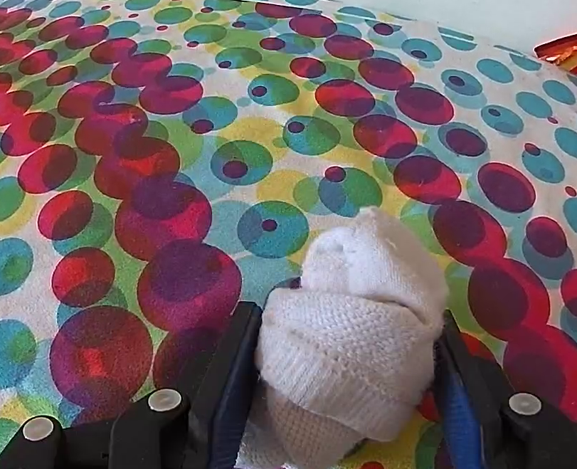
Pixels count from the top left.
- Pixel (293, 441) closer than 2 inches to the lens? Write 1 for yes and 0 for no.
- 0
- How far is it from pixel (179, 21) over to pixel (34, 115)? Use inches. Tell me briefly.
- A string stretched from pixel (179, 21) to pixel (34, 115) would measure 4.1 inches.
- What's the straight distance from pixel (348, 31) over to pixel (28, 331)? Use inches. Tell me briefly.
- A straight line from pixel (348, 31) to pixel (28, 331) would be 8.7 inches long.
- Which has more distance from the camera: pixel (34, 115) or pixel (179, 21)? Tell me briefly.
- Of the pair pixel (179, 21) and pixel (34, 115), the one farther out is pixel (179, 21).
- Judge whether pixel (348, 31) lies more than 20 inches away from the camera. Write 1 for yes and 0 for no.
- 0
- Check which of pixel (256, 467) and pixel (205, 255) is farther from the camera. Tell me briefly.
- Between pixel (256, 467) and pixel (205, 255), the greater distance from the camera belongs to pixel (205, 255).
